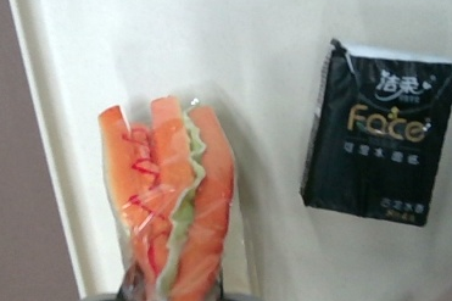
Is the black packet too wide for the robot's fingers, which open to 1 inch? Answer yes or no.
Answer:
Yes
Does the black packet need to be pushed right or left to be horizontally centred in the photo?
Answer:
Left
